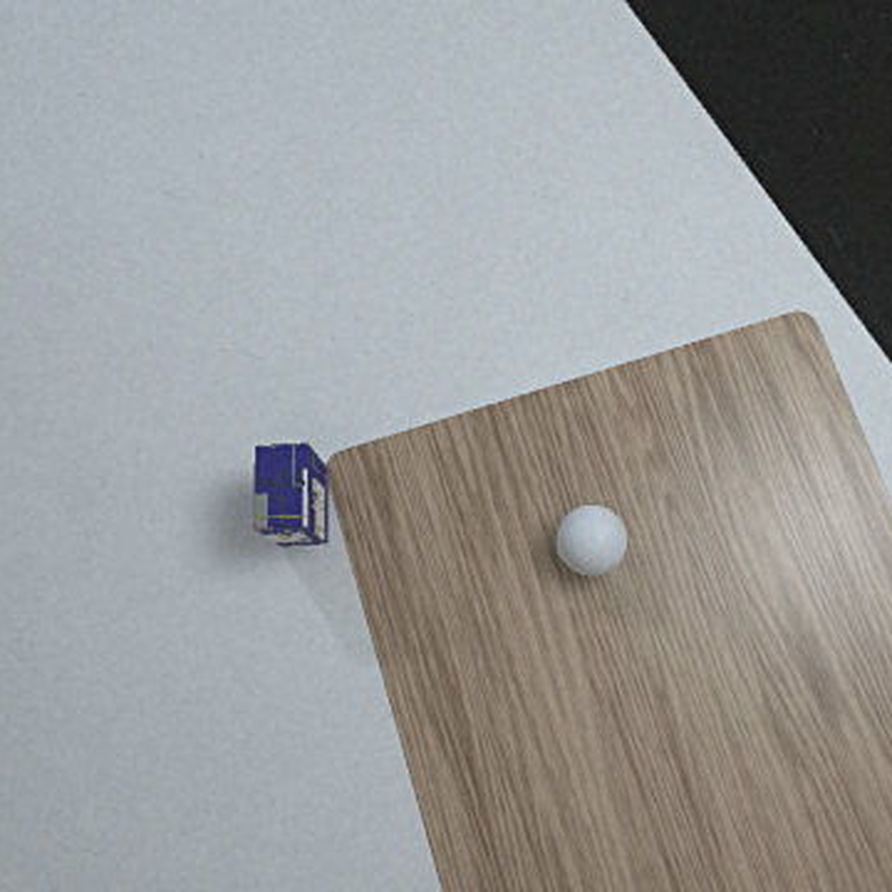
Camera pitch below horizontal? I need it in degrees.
75
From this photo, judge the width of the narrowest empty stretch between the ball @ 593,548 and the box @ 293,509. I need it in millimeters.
133
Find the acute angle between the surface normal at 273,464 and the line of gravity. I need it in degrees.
0
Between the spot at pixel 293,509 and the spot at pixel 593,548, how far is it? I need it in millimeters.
162
